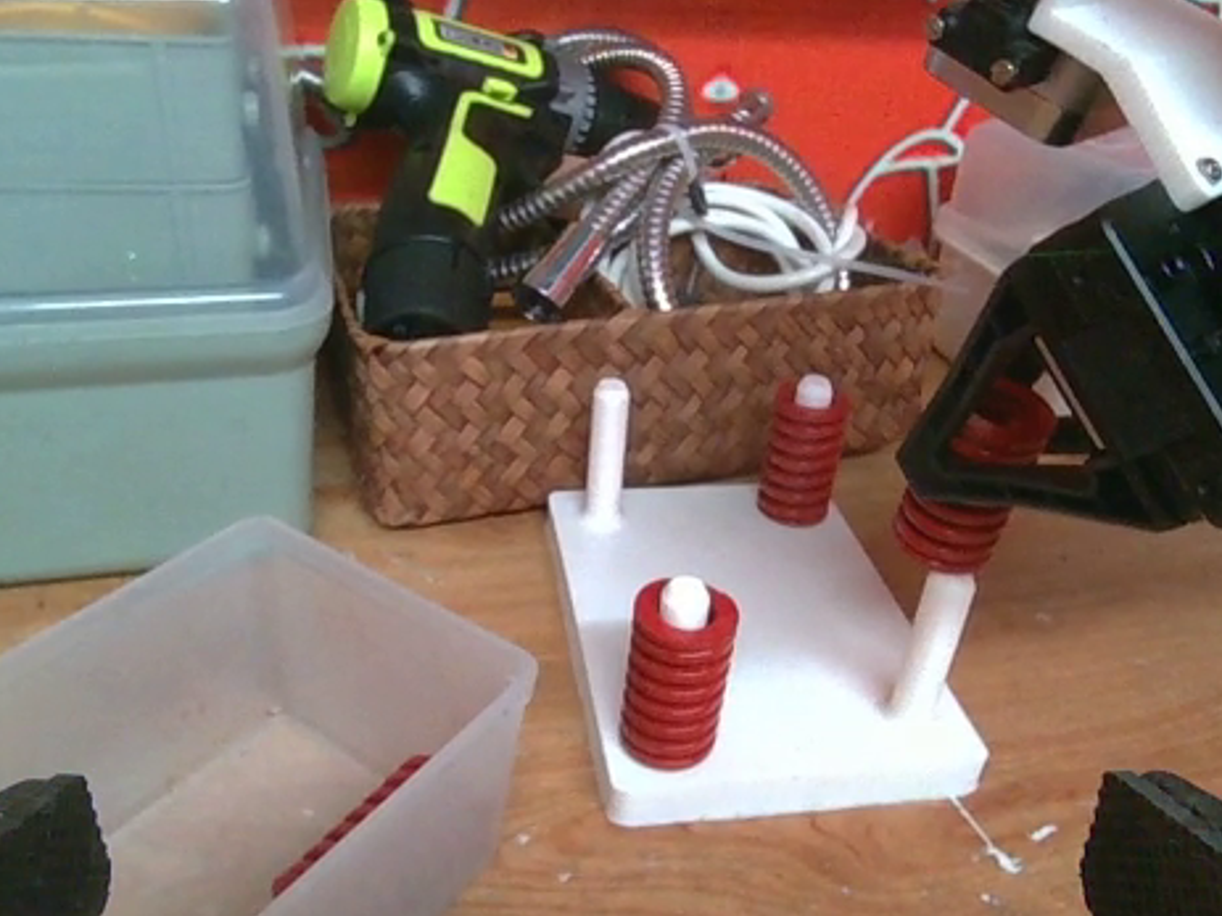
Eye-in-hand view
Q: How much jaw opening does the large red spring at (811, 418) require, in millimeters? A rough figure will do.
A: 29 mm
Q: length the large red spring at (811, 418) please
Measure in millimeters. A rough figure will do.
A: 62 mm
Q: which one is more distant the grey-green box at (30, 273) or the large red spring at (811, 418)
A: the large red spring
